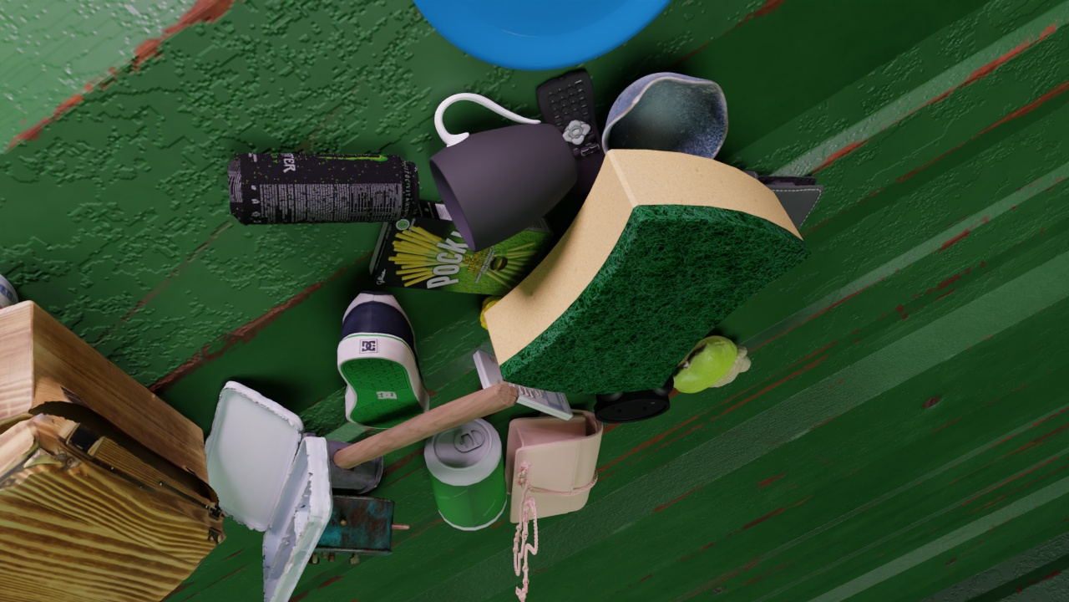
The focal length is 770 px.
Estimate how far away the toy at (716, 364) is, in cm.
93.7
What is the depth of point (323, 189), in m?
0.56
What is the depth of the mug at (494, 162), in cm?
60.7
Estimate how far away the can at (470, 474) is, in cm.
90.6
